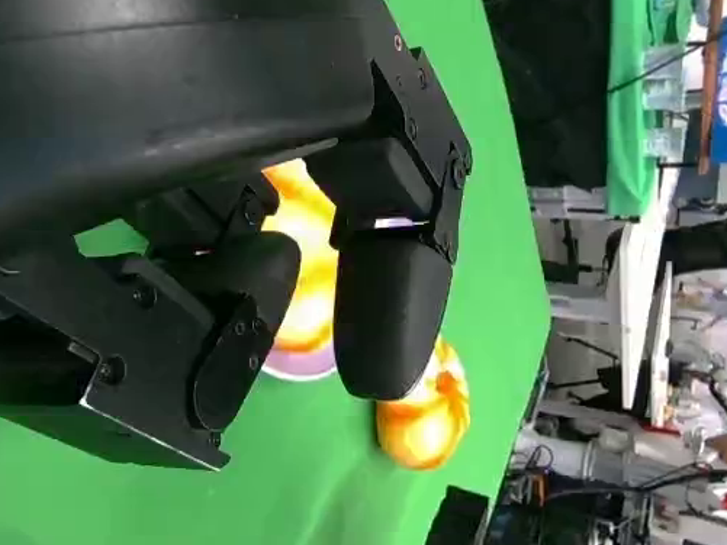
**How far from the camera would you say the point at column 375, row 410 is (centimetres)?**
around 40.9 centimetres

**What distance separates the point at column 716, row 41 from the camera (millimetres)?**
around 891 millimetres

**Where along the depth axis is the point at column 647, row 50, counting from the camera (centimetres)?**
around 85.9 centimetres

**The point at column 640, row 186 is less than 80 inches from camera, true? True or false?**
true

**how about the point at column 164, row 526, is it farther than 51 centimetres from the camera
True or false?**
false

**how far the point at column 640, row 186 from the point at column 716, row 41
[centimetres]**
around 25.2 centimetres

